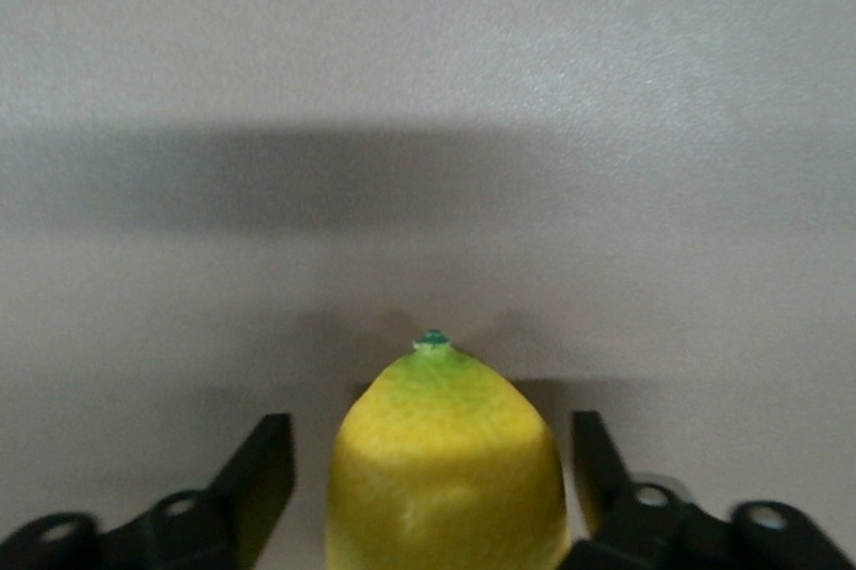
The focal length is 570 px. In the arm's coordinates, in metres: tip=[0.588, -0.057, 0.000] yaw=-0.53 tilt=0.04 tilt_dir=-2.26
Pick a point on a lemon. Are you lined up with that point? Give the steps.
Lemon: at (445, 468)
Spot straight below the gripper: (433, 427)
Gap right in the image ≈ 0.005 m
Gap up in the image ≈ 0.013 m, after correcting for the viewing angle (in raw pixels, the point is below the landing spot)
Image right, in the arm's axes = (cos(yaw), sin(yaw)) = (cos(-0.53), sin(-0.53)) = (0.863, -0.506)
Image up, in the arm's axes = (-sin(yaw), cos(yaw)) = (0.506, 0.863)
Move = gap right · image right + gap up · image up = 0.005 · (0.863, -0.506) + 0.013 · (0.506, 0.863) = (0.011, 0.009) m
New position = tip + move = (0.588, -0.057) + (0.011, 0.009) = (0.599, -0.048) m
Length of the move = √(0.011² + 0.009²) = 0.014 m
Lined up (within 0.02 m)? 0.014 < 0.02, so yes
